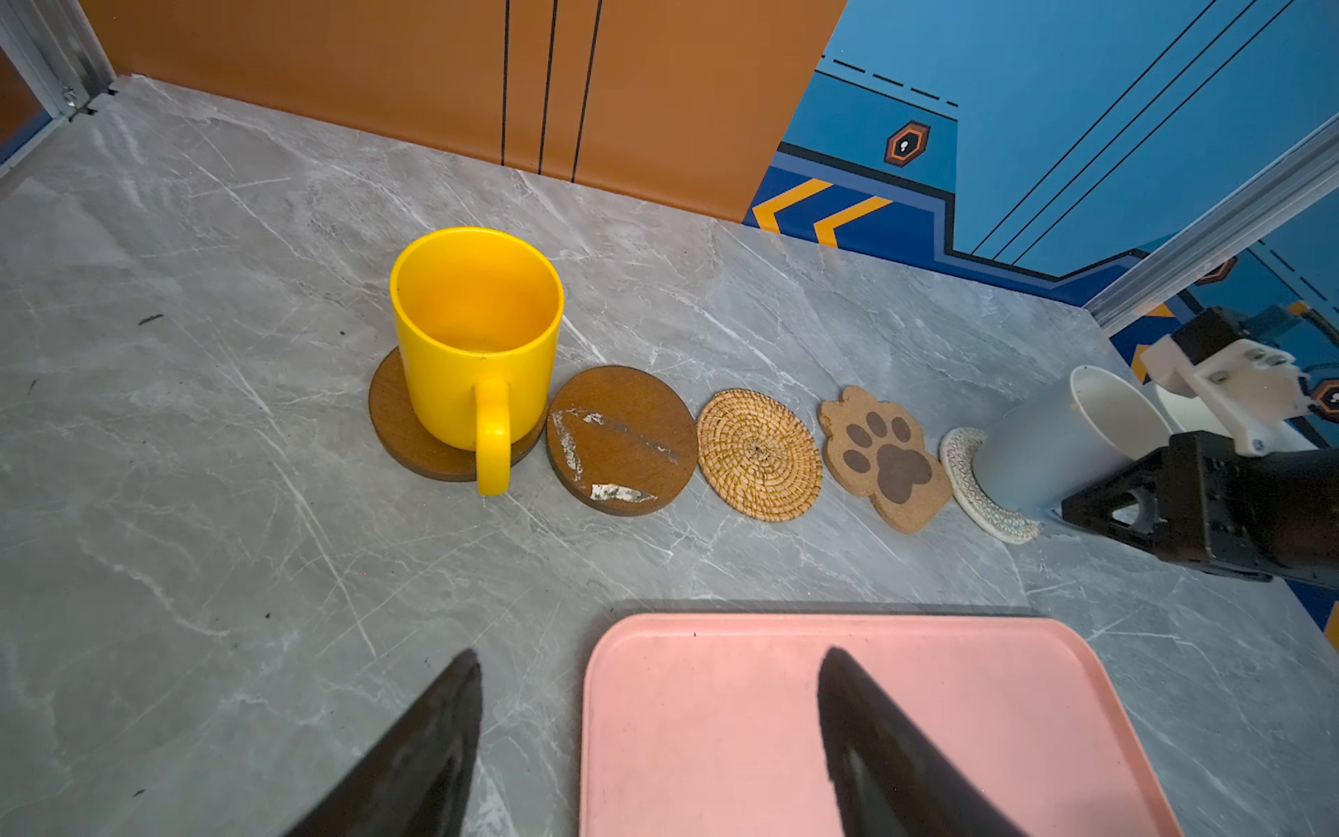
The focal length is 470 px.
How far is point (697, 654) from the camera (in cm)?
27.5
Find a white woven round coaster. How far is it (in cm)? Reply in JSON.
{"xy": [1011, 527], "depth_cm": 39.8}
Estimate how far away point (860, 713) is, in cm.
7.6
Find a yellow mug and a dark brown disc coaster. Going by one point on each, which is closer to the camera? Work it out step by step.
Yellow mug: at (476, 289), depth ≈ 27.4 cm
Dark brown disc coaster: at (621, 423), depth ≈ 33.3 cm
Compare the depths: 27.4 < 33.3
Closer to the camera: yellow mug
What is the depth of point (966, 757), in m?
0.291
